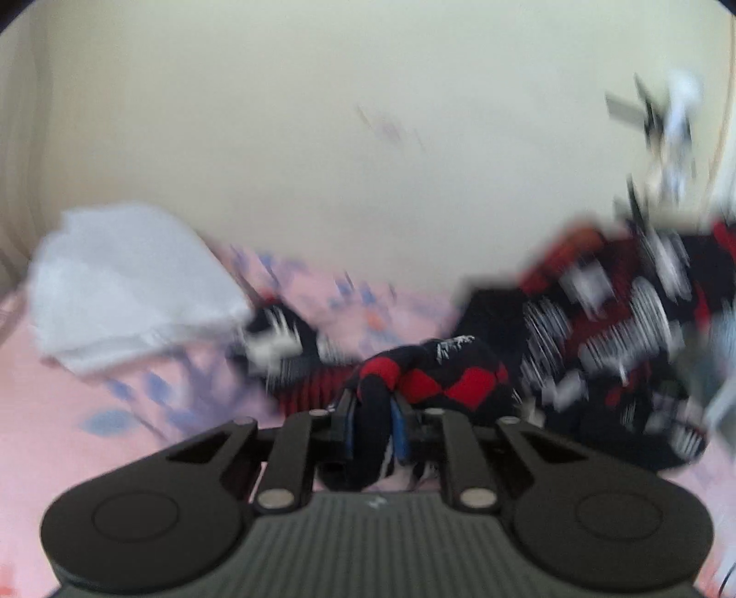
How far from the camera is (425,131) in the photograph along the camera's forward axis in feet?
1.25

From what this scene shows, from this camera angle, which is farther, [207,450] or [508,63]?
[508,63]

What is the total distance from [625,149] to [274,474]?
0.64m

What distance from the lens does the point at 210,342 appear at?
0.29m

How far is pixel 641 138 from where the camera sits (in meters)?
0.40

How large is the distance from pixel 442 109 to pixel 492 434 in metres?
0.40

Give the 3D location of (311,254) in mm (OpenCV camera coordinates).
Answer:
(-85, -78, 447)

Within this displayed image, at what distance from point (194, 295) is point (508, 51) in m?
0.48

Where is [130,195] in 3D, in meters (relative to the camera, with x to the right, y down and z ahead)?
(-0.335, -0.161, 0.361)

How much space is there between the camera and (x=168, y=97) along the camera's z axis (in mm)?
307

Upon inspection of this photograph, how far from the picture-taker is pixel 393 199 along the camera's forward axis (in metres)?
0.42

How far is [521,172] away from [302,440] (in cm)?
46.6

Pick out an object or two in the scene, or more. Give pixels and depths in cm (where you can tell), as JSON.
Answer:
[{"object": "pink flowered bed sheet", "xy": [69, 414]}, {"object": "folded white cloth", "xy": [123, 285], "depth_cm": 26.4}]

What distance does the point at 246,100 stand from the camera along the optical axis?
1.089 ft

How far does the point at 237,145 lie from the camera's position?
0.36 metres

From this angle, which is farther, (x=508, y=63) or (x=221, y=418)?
(x=508, y=63)

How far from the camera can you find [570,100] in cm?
36.9

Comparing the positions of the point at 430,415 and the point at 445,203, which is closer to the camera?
the point at 430,415
